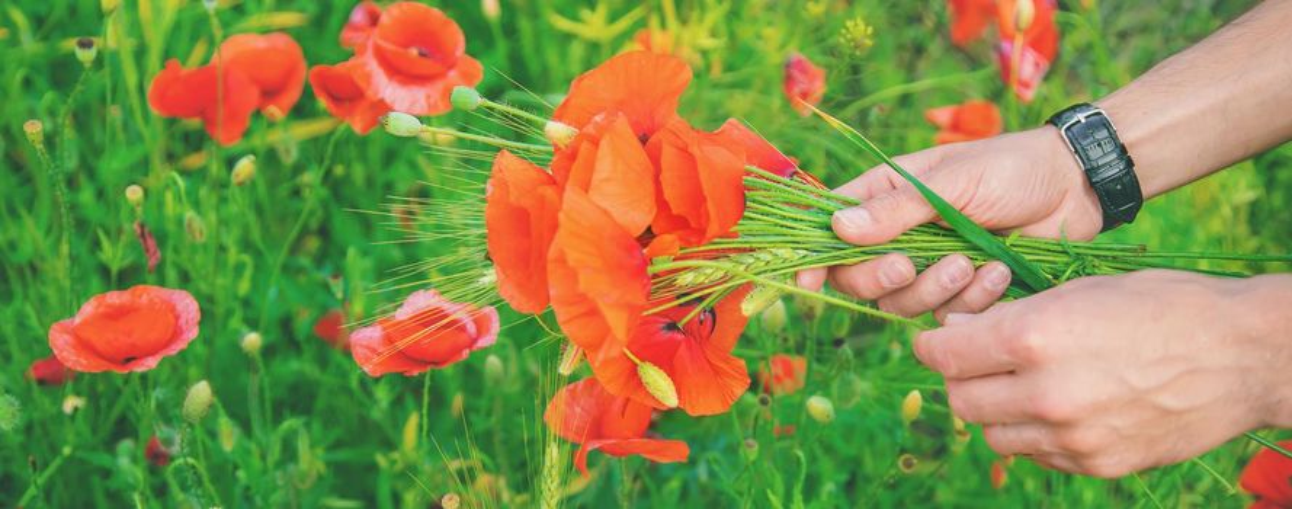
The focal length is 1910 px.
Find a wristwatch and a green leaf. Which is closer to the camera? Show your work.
Wristwatch: at (1102, 162), depth: about 93.9 cm
Green leaf: at (949, 213), depth: about 84.4 cm
Comparison: 84.4 < 93.9
Closer: green leaf
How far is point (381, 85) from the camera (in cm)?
100.7
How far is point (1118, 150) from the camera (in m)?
0.938
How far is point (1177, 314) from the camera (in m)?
0.785
